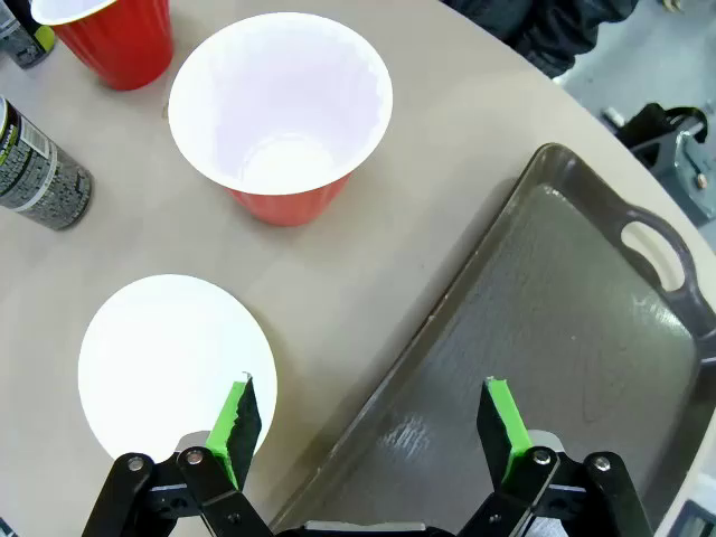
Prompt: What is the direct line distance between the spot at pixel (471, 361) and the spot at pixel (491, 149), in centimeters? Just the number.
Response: 15.8

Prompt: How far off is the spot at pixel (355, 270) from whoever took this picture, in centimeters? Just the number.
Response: 25.9

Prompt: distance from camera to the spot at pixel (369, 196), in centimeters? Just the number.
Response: 26.9

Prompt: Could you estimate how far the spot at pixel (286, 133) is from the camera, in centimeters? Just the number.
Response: 26.0

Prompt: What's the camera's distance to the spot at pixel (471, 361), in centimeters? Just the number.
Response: 25.5

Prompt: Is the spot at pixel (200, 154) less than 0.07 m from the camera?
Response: no

